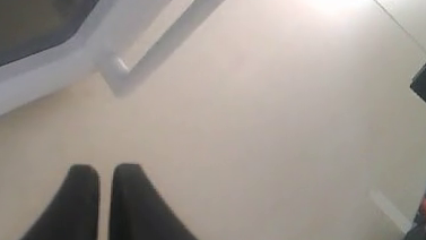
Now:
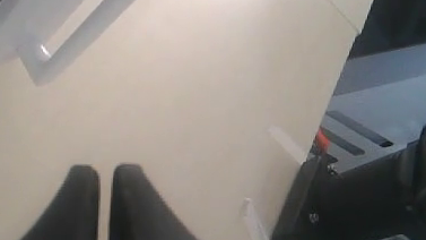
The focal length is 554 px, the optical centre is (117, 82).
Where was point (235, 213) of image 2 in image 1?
out of view
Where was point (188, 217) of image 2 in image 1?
out of view
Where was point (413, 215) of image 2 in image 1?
out of view
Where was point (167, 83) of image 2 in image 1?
[261, 140]
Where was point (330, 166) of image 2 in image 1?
out of view
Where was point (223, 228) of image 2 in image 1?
out of view
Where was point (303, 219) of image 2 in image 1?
out of view
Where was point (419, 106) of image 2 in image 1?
out of view
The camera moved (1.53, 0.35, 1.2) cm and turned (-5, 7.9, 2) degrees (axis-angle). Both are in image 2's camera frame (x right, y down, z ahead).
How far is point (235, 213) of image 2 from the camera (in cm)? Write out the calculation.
Same point in image 1: out of view, so can't triangulate
Estimated depth: about 51.2 cm
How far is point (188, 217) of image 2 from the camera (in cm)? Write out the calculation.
Same point in image 1: out of view, so can't triangulate
Estimated depth: about 48.1 cm
